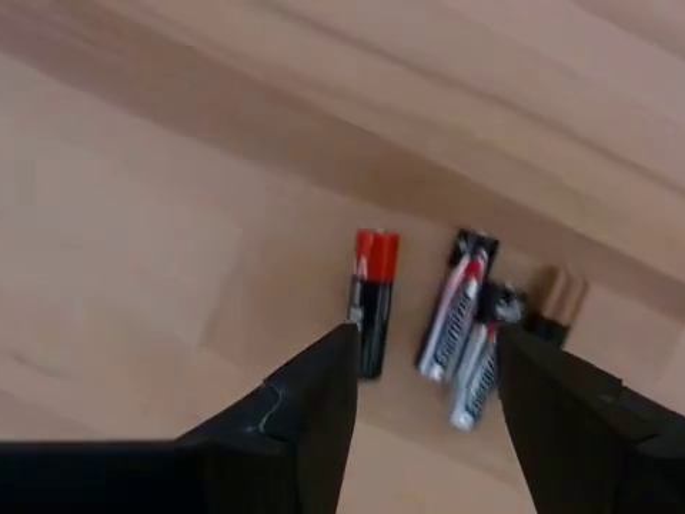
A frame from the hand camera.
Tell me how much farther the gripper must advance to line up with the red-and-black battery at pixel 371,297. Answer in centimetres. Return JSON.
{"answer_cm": 3.9}
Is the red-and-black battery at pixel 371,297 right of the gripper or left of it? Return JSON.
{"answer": "left"}
